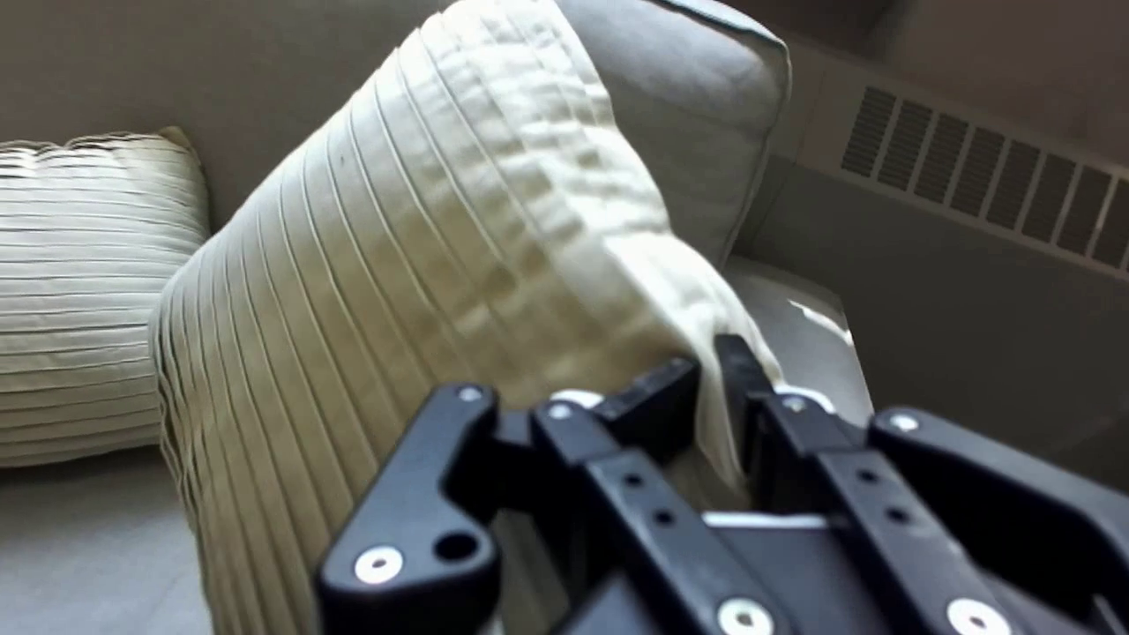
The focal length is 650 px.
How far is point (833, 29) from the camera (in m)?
0.883
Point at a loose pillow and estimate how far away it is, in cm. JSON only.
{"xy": [89, 318], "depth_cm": 46.7}
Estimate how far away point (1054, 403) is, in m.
0.987
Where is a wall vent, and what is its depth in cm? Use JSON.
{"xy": [969, 172], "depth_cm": 82.5}
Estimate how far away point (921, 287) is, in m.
0.905
